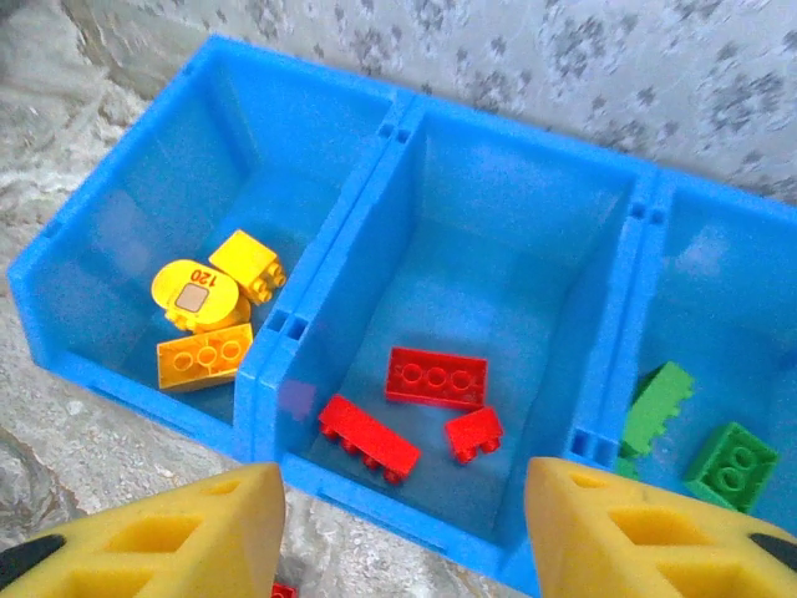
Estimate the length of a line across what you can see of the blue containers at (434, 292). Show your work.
Real span ≈ 24.2 cm
Opposite edges: (367, 518), (488, 115)
Span in pixels = sqrt((488 - 367)^2 + (518 - 115)^2) = 421 px
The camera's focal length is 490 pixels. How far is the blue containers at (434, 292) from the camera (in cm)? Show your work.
Distance from the camera = focal length * real span / span in pixels = 490 * 24.2 / 421 = 28.2 cm
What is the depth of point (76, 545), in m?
0.062
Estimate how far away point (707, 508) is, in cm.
7.0
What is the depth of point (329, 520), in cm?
30.5
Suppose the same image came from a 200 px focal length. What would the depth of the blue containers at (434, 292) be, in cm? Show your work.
Distance from the camera = focal length * real span / span in pixels = 200 * 24.2 / 421 = 11.5 cm
